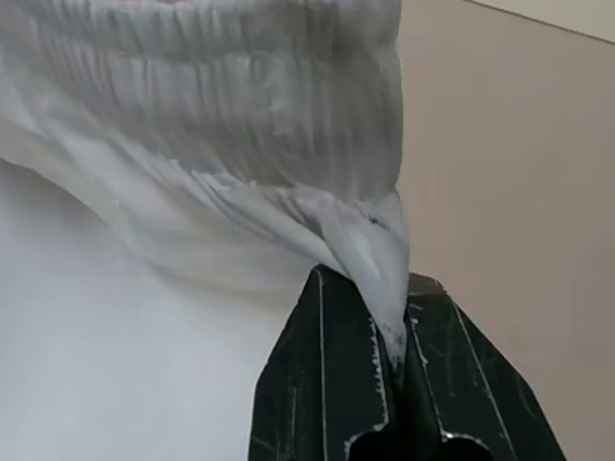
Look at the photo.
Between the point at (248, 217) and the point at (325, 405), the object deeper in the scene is the point at (248, 217).
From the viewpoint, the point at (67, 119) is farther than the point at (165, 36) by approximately 34 mm.
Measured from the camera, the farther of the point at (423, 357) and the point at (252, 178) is the point at (252, 178).
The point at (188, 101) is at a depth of 86 mm.
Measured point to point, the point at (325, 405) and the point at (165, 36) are 54 mm apart.
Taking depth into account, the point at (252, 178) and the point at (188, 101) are 14 mm apart.
